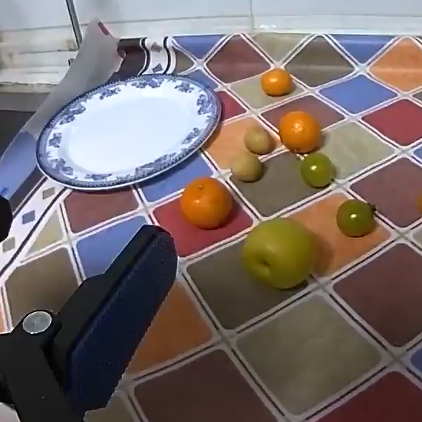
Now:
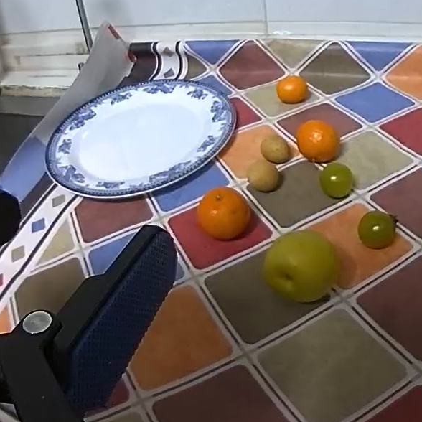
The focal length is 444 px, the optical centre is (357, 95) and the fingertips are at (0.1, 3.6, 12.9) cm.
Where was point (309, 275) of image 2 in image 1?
[286, 262]
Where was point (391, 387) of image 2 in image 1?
[365, 373]
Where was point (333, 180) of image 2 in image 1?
[313, 170]
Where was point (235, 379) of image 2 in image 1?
[213, 363]
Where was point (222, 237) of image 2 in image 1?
[204, 226]
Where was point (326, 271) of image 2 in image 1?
[303, 258]
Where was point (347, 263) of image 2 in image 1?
[325, 251]
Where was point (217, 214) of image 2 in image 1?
[199, 203]
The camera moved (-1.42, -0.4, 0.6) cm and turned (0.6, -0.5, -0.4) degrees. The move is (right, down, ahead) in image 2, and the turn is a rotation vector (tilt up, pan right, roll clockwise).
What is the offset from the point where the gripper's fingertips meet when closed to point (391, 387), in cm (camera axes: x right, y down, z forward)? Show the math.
Match in image 1: (365, 373)
Lens distortion: too large to triangulate
Depth by eye ≈ 22.1 cm
Right of the camera ≈ 2.0 cm
Down from the camera ≈ 17.3 cm
From the fingertips = (right, down, depth) − fingertips = (2.0, 17.3, 22.1) − (0.1, 3.6, 12.9) = (1.9, 13.7, 9.2) cm
Between the fingers? no
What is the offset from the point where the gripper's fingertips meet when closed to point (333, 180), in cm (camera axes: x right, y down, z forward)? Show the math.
Match in image 1: (313, 170)
Lens distortion: small
Corrected for the turn = (313, 170) rotated by (-0.6, 0.5, 0.4) degrees = (316, 174)
Shift in x = 316 − 333 = -17 px
Pixels from centre = 316 − 357 = -41 px
Depth = (focal length × move right − pixels from centre × move ahead) ÷ shift = (444 × (-1.42) − (-41) × 0.6) ÷ (-17) = (-630.48 − (-24.6)) ÷ (-17) = -605.88 ÷ (-17) = 35.6 cm
Right of the camera = (x − centre x) × depth ÷ focal length = (333 − 357) × 35.6 ÷ 444 = -1.9 cm
Down from the camera = (y − centre y) × depth ÷ focal length = (180 − 95) × 35.6 ÷ 444 = 6.8 cm
From the fingertips = (right, down, depth) − fingertips = (-1.9, 6.8, 35.6) − (0.1, 3.6, 12.9) = (-2.0, 3.2, 22.7) cm
Between the fingers? no
